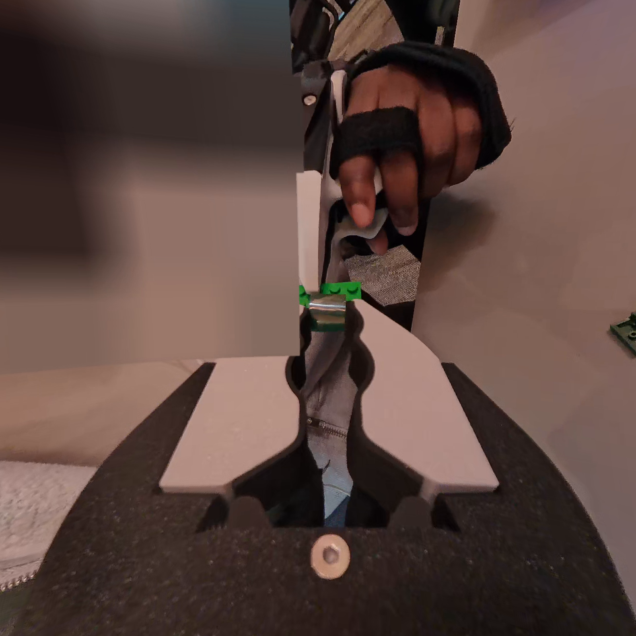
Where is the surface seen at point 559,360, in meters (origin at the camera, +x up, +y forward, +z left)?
(-0.021, 0.151, -0.119)

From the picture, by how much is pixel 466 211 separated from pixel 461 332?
0.313ft

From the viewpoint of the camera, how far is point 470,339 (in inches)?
7.60

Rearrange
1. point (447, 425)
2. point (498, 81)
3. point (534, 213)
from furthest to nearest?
point (498, 81)
point (534, 213)
point (447, 425)

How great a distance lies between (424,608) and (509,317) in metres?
0.172

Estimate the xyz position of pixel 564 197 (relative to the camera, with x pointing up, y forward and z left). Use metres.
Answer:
(0.068, 0.181, -0.142)

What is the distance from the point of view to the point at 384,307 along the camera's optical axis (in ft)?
1.474

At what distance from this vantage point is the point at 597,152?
0.575 ft

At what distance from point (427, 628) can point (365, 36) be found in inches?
142.12

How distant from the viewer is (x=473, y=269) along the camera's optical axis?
21.1 centimetres

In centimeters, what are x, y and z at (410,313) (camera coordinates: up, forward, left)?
(0.5, 41.6, -12.3)

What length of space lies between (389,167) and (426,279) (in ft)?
0.338

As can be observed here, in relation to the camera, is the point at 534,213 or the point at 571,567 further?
the point at 534,213

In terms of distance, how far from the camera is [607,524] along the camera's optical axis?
11.6cm

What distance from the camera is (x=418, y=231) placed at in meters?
0.283

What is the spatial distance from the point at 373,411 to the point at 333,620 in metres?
0.041

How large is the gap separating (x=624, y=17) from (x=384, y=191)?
19.1 cm

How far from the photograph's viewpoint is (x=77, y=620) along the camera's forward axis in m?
0.043

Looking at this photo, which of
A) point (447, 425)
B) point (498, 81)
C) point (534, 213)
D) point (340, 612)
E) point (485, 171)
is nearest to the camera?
point (340, 612)

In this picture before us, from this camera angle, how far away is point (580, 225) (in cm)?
16.7

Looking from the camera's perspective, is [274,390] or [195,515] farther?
[274,390]

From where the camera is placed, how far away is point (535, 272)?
0.581 ft
